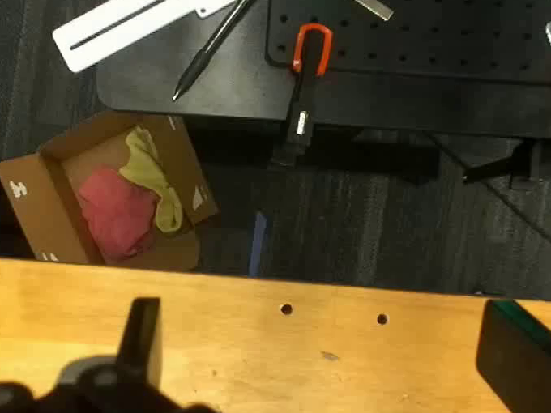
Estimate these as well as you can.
How far is the point at 303,292 from where the picture was taken? Tell me briefly.
The point at 303,292 sits about 1.7 ft away.
depth of the point at 410,224
Tell me briefly.
I'd say 4.8 ft.
the point at 530,164 further from lens than the point at 314,202
No.
Report the depth value at the point at 249,208. Tell me briefly.
It's roughly 4.7 ft from the lens.
I want to know how far the point at 93,201 is from the camera. Tell me briefly.
Maybe 4.5 ft.
Distance of the point at 281,190 from camera < 8 ft?
Yes.
Not the pixel distance, the real one: how far is the point at 93,201 from the point at 303,292? Tell me briefly.
I get 3.2 ft.
